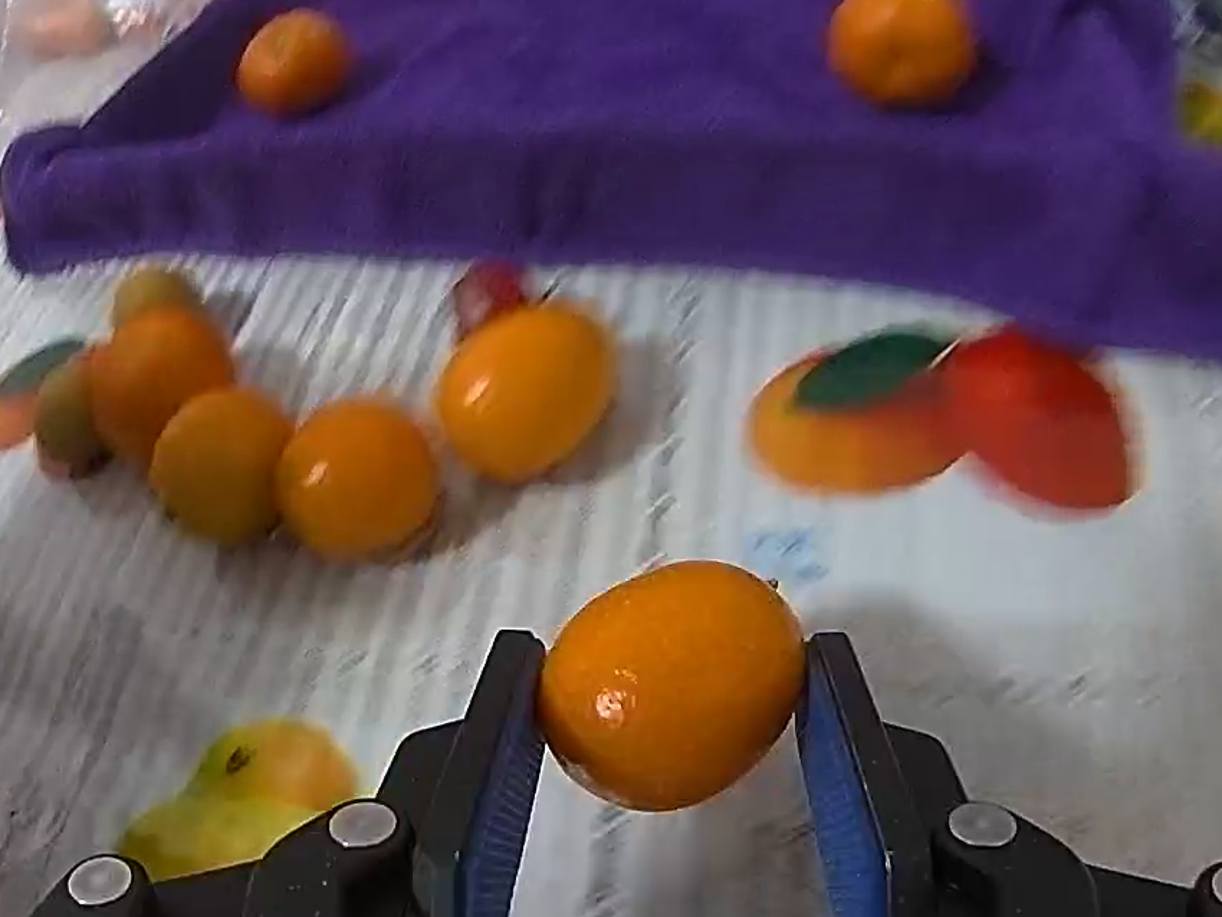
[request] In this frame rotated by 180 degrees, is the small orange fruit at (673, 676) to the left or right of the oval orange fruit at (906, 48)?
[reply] right
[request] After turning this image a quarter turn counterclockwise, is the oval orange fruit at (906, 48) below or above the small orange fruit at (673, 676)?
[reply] above
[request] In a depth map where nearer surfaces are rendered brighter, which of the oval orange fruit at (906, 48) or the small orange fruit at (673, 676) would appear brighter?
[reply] the small orange fruit
